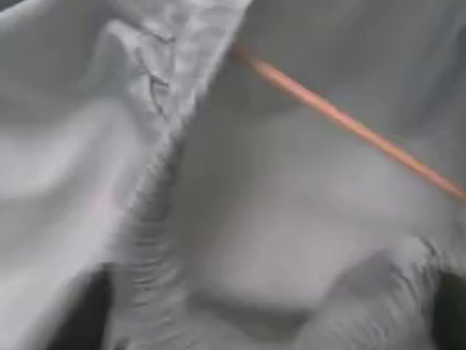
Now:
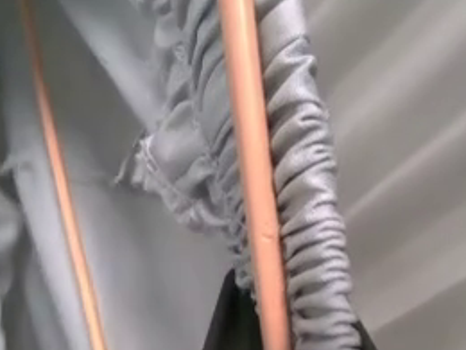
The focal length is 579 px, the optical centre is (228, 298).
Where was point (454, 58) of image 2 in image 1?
out of view
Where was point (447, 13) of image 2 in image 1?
out of view
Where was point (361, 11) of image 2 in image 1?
out of view
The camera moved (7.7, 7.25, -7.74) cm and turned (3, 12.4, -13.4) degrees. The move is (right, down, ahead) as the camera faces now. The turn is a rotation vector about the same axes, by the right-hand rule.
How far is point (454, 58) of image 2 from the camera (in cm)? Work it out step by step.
Match in image 1: out of view, so can't triangulate
Depth by eye ≈ 106.6 cm
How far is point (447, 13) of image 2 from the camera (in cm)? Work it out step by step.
Match in image 1: out of view, so can't triangulate
Depth by eye ≈ 106.8 cm
